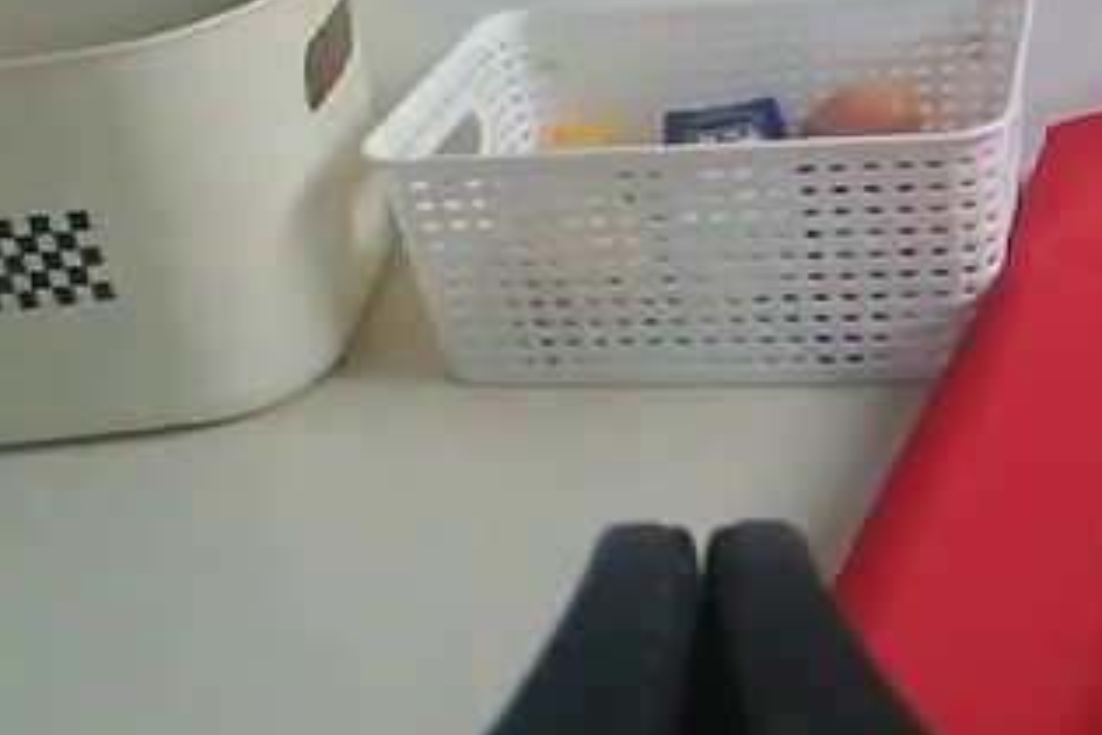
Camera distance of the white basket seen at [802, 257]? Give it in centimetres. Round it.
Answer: Looks like 54 centimetres.
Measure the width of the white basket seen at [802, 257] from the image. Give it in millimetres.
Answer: Best guess: 202 millimetres.
